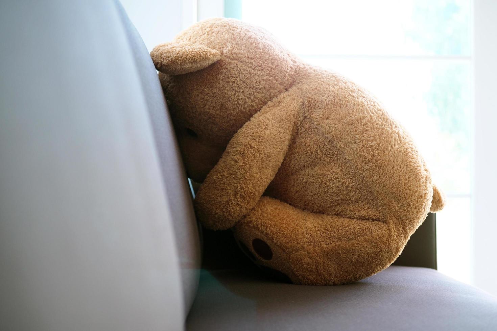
The true width of the brown plush bear at (292, 155) is 298 mm.
